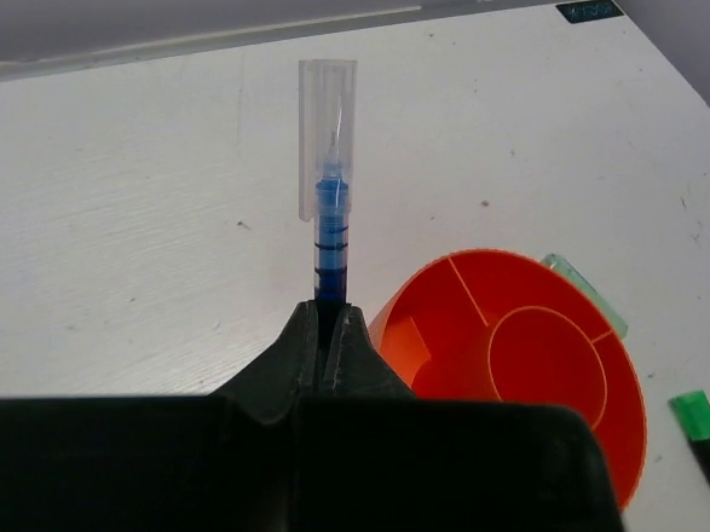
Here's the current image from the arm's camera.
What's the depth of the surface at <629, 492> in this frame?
23.0 cm
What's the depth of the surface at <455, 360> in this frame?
23.4 cm
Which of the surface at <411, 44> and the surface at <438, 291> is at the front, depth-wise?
the surface at <438, 291>
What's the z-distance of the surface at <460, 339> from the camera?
25.3 cm
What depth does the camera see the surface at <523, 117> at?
47.1 cm
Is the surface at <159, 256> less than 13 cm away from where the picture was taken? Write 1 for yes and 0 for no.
0
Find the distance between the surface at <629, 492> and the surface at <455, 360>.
10.5 cm
